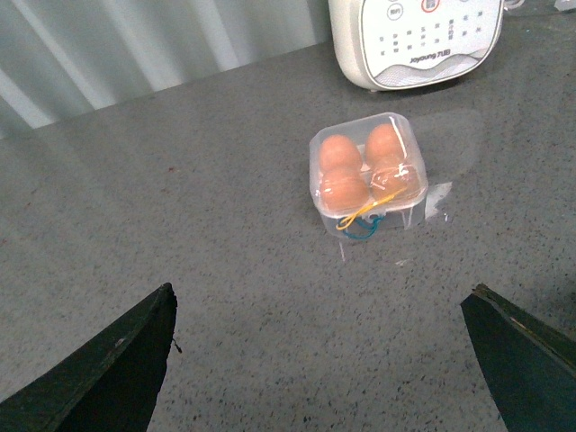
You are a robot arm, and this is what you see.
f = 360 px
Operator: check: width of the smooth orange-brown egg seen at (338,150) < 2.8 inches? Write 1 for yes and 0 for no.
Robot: 1
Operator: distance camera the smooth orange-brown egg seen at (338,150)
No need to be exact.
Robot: Roughly 34 centimetres.
